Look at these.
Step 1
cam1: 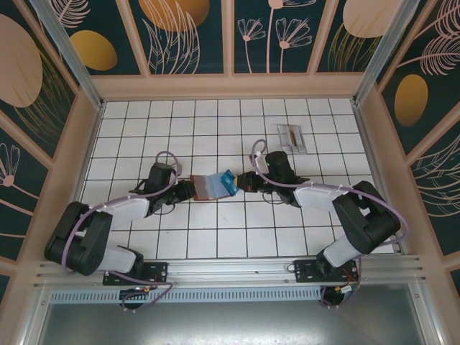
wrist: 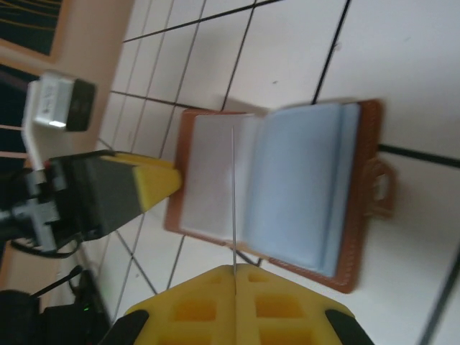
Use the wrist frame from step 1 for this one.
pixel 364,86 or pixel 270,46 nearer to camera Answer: Pixel 364,86
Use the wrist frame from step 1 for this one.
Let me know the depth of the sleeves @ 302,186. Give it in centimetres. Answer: 17.0 cm
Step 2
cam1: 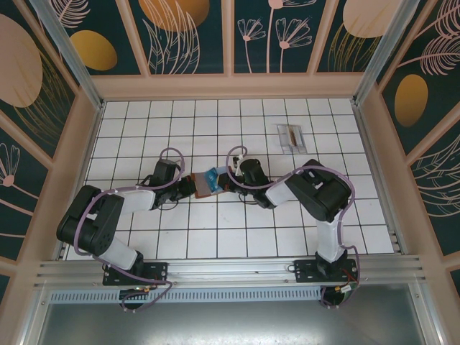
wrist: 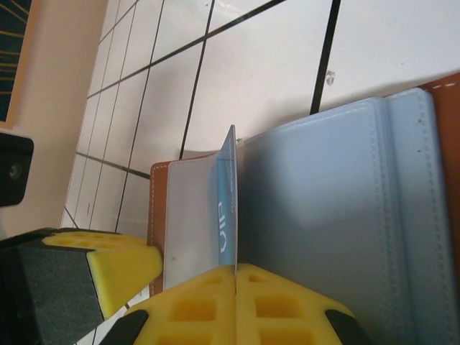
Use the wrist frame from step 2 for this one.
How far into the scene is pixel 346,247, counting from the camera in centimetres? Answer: 7.8 cm
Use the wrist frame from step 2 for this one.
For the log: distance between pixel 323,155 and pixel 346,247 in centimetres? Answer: 2.8 cm
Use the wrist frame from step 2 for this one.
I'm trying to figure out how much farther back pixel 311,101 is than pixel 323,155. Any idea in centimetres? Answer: 2.1 cm
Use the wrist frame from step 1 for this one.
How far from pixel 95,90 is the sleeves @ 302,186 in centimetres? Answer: 19.4 cm
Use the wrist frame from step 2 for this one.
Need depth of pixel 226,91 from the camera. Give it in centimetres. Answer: 15.6 cm
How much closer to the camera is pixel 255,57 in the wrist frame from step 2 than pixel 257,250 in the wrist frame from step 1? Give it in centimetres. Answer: 4.9 cm
